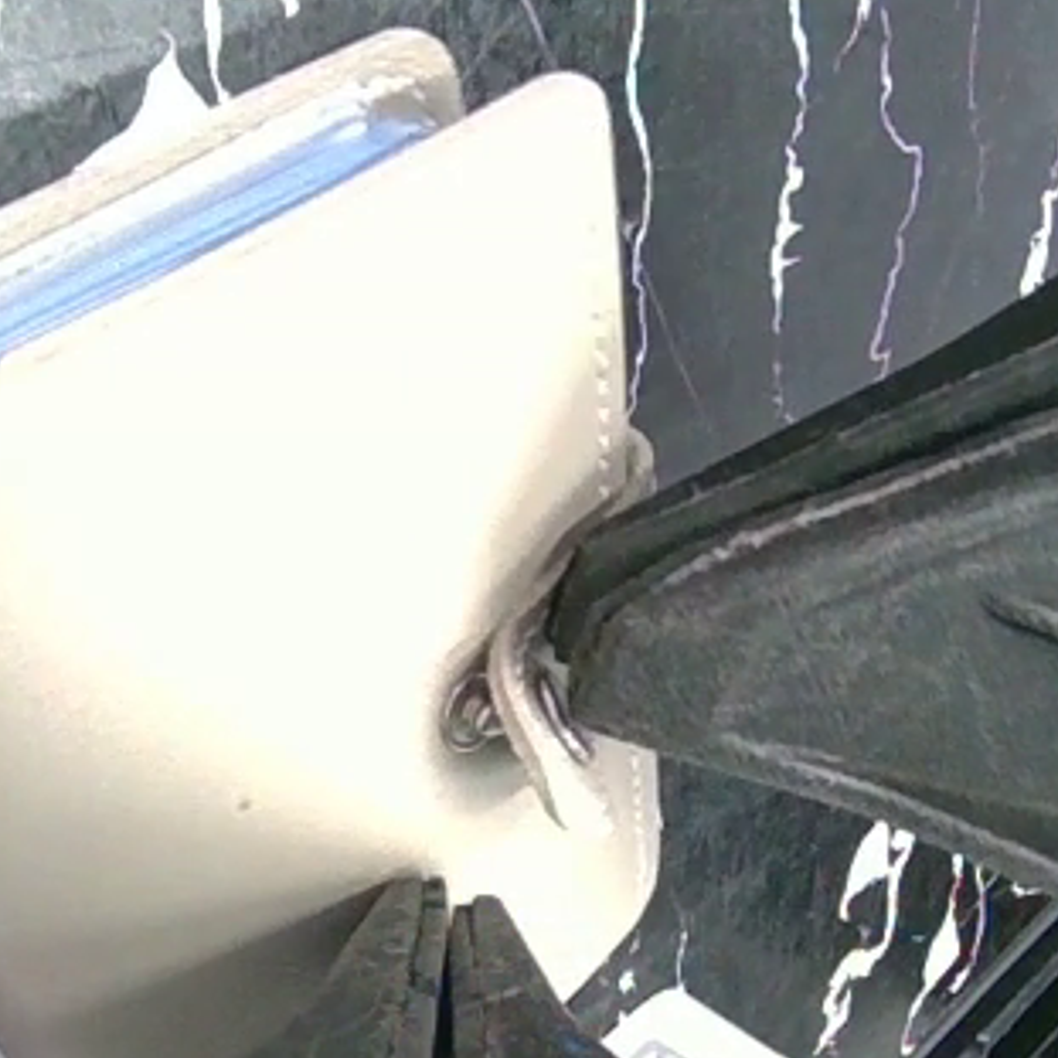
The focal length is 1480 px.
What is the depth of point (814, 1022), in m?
0.288
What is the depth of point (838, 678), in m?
0.125
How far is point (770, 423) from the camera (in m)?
0.192
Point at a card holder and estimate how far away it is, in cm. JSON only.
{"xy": [134, 559], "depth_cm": 10.7}
